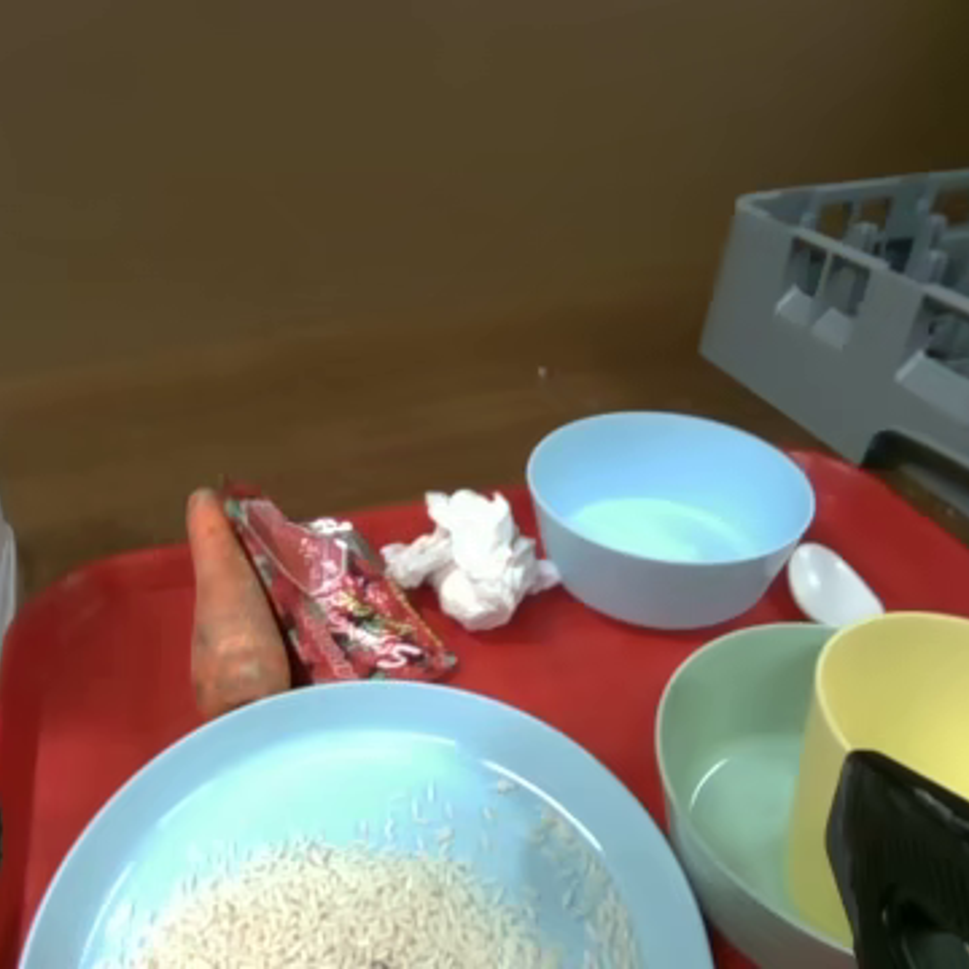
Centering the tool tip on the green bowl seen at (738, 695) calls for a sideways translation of 11.2 centimetres right.
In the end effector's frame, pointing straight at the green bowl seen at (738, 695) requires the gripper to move down.
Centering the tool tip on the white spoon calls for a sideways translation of 17.7 centimetres right.
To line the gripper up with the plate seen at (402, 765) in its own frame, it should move 0.4 centimetres left and 14.7 centimetres down.
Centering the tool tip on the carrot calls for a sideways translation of 6.0 centimetres left.
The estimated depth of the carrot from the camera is 30.6 centimetres.
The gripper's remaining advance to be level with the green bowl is 16.7 centimetres.
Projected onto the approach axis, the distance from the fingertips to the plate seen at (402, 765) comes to 15.8 centimetres.
